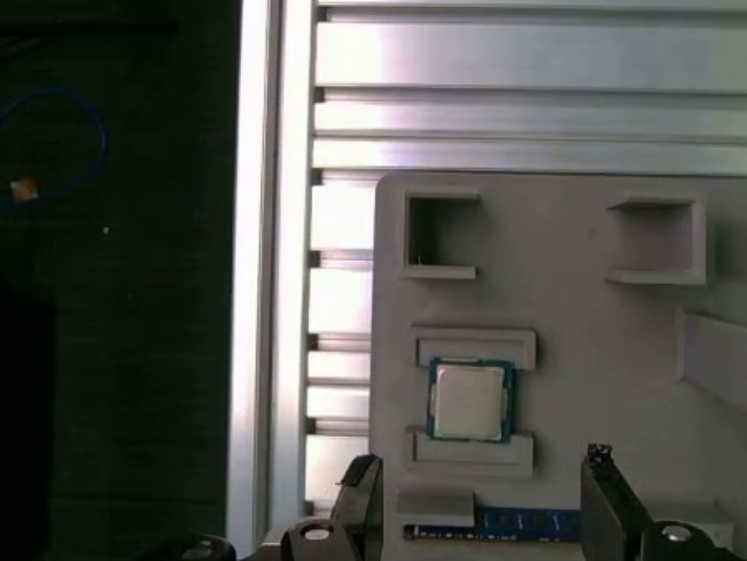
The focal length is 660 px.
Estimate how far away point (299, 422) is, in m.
0.316
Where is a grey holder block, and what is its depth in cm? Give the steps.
Location: (435, 342)
Edge pixels: (415, 346), (534, 350)
Size in pixels = sqrt((534 - 415)**2 + (350 - 346)**2) = 119 px
True size ~ 5.4 cm
Depth = focal length * true size / size in pixels = 660 * 5.4 / 119 = 29.9 cm
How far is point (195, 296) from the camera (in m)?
1.178
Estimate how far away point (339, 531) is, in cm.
10.7
